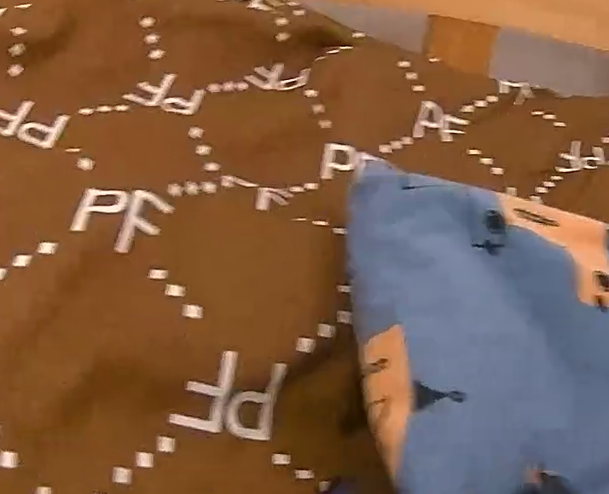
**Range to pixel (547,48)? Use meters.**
0.425 meters

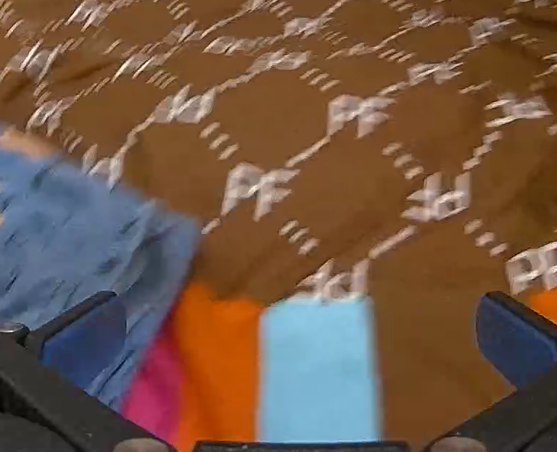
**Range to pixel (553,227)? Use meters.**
0.245 meters

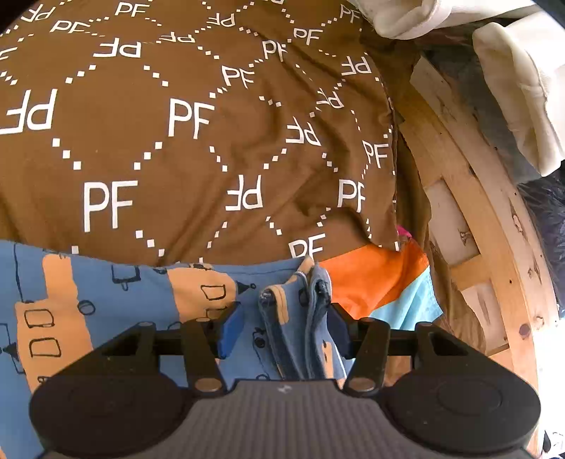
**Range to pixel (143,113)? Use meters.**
0.123 meters

